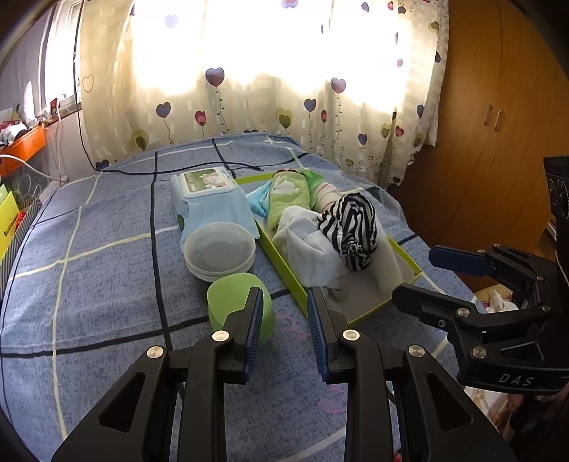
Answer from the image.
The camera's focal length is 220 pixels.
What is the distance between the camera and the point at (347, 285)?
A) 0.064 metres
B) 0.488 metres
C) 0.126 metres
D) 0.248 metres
D) 0.248 metres
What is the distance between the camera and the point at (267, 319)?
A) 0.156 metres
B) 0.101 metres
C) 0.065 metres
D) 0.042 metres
A) 0.156 metres
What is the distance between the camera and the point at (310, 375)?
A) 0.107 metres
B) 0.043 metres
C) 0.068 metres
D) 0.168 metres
D) 0.168 metres
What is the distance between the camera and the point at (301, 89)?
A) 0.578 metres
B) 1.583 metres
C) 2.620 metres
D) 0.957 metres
A) 0.578 metres
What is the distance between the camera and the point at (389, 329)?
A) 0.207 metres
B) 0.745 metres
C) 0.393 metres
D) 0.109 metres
A) 0.207 metres
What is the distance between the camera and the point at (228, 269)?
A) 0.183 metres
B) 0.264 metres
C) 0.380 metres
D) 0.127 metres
A) 0.183 metres
